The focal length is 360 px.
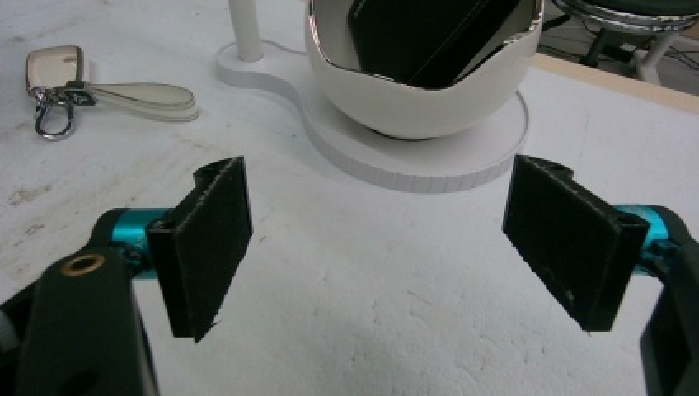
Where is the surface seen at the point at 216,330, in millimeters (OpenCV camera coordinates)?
(-61, 62, 165)

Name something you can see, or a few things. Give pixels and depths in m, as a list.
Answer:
- white egg-shaped bowl (421, 94): 0.175 m
- fob (53, 66): 0.281 m

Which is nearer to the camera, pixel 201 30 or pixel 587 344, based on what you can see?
pixel 587 344

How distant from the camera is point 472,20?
0.641 ft

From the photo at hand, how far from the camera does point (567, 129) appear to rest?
0.887 ft

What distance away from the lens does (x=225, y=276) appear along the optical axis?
0.092m

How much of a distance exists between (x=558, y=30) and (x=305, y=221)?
2.140 m

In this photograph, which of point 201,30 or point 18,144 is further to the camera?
point 201,30

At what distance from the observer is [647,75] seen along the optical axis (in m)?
1.411

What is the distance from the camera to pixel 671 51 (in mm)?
1689

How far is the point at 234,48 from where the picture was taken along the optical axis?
1.017 ft

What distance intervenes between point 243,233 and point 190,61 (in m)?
0.271

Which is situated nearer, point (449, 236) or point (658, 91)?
point (449, 236)

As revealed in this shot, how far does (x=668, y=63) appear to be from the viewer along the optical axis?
162.4 cm

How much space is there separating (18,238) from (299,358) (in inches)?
6.66

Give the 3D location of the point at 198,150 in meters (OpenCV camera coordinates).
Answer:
(-0.102, -0.032, 0.243)

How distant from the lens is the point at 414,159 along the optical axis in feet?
0.739

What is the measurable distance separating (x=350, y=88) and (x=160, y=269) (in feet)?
0.472
